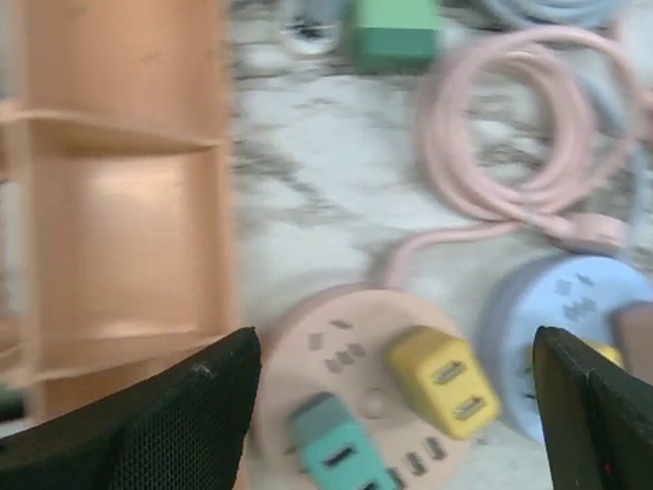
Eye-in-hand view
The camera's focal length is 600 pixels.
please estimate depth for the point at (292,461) 26.9 cm
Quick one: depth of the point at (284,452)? 26.8 cm
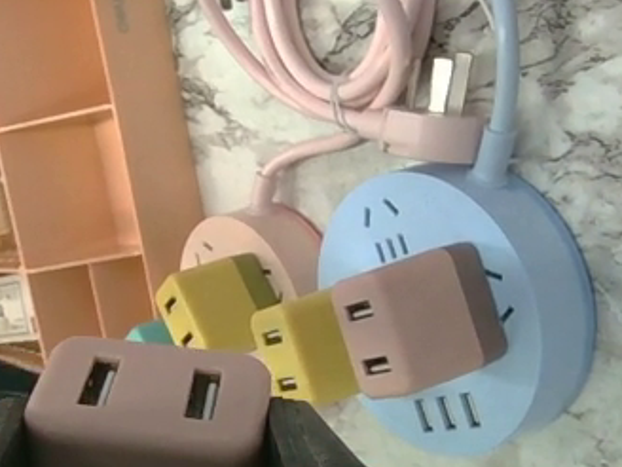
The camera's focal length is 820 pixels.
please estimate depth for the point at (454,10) 30.6 cm
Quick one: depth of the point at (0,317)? 63.2 cm
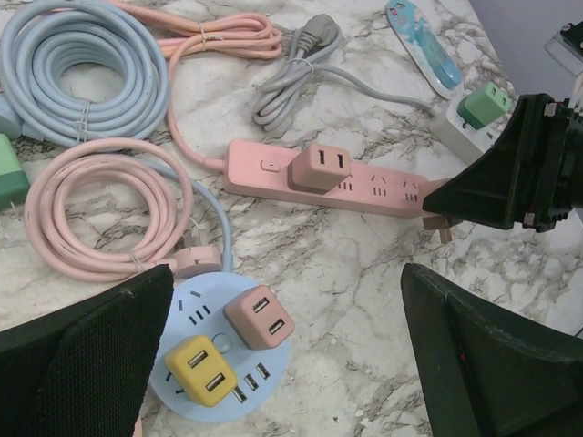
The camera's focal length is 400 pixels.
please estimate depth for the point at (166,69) 32.7 cm
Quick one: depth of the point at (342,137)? 44.0 cm
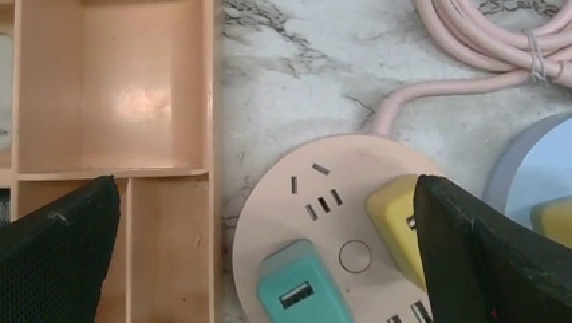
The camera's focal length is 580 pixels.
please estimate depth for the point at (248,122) 28.7 cm
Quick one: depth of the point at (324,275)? 21.3 cm
